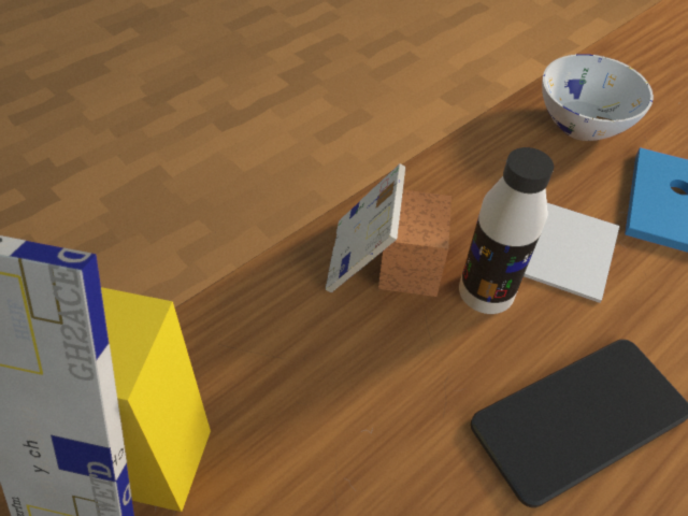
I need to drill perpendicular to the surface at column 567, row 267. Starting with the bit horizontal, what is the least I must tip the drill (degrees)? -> 90°
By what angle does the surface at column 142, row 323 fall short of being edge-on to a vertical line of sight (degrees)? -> 90°
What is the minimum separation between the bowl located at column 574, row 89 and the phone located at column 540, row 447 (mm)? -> 208mm
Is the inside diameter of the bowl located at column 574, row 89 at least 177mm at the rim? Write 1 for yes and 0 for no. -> 0
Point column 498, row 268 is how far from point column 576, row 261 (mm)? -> 113mm
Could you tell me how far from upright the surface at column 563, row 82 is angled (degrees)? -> 31°
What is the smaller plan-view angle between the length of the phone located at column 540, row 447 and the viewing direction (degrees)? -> 60°
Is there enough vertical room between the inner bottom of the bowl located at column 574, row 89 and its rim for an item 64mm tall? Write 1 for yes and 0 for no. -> 0
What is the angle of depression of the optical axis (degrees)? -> 52°
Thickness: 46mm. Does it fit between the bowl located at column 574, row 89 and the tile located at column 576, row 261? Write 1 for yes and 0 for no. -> 1
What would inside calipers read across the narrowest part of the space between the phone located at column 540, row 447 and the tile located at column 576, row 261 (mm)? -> 38mm
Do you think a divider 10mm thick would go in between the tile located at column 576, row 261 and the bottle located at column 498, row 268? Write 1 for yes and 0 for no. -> 0
